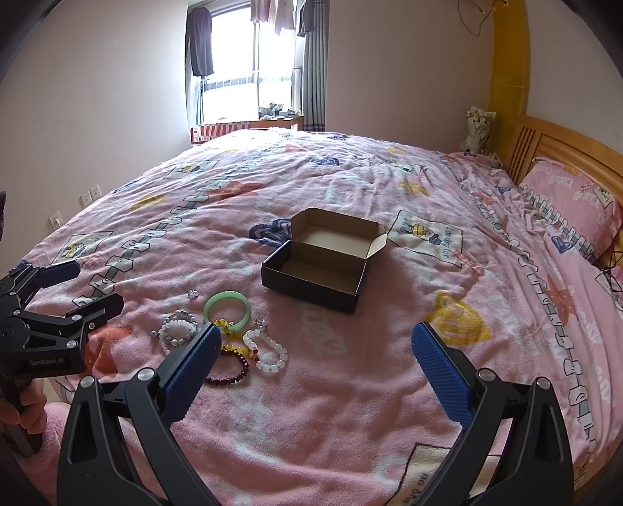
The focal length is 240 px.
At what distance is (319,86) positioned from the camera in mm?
2090

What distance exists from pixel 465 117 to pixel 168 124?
2610mm

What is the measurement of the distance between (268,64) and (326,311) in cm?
306.1

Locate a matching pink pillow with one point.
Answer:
(573,195)

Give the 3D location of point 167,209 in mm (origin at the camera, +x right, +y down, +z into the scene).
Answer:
(-410, -131, 572)

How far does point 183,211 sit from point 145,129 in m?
1.61

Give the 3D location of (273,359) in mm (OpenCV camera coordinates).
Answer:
(-51, 130, 279)

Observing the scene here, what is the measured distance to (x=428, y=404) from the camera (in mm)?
222

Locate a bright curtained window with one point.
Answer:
(249, 86)

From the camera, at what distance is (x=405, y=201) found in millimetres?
664

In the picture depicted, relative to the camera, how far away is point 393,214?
595 millimetres

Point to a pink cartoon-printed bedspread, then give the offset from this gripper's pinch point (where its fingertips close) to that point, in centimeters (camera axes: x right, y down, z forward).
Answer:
(351, 389), offset (4.3, 12.0, 11.9)

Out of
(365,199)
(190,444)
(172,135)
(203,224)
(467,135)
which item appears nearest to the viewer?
(190,444)

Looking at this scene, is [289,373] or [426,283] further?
[426,283]

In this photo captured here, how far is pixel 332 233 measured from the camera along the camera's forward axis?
489 mm

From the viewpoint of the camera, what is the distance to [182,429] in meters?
0.19

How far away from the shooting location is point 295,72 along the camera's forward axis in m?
2.10

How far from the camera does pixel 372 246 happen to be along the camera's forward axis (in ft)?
1.47

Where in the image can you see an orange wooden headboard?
(565, 146)

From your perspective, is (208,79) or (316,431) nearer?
(316,431)

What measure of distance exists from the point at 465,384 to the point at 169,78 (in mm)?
2479
